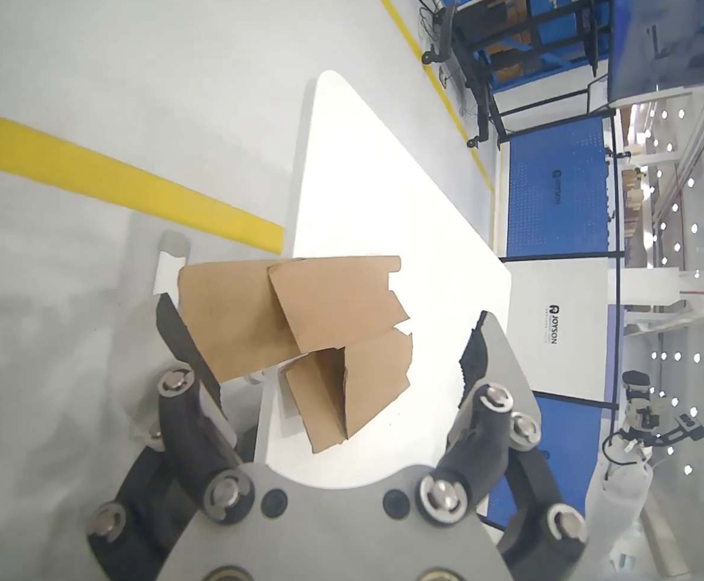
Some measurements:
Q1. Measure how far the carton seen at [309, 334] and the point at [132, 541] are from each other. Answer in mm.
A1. approx. 147 mm

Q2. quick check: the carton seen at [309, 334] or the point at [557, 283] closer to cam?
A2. the carton seen at [309, 334]

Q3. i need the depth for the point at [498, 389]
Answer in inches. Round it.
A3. approx. 4 in

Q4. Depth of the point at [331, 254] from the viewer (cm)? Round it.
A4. approx. 25 cm

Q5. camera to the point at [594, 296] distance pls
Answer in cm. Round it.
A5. approx. 280 cm

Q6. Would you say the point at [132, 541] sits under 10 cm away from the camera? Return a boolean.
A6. true

